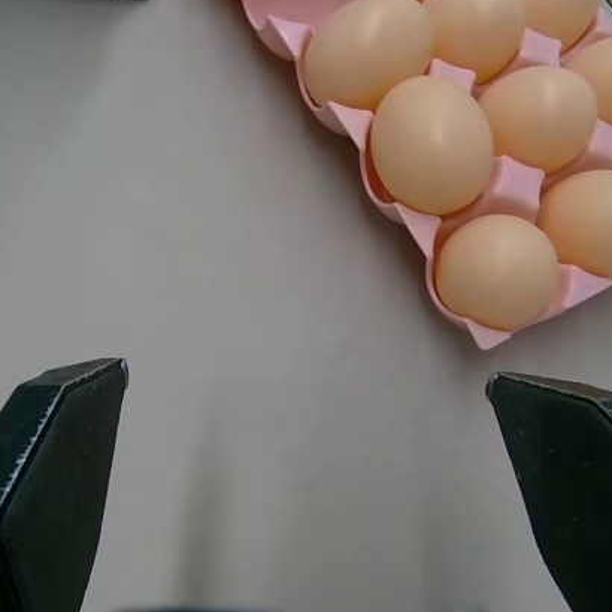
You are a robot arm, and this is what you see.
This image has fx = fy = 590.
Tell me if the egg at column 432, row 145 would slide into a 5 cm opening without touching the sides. Yes.
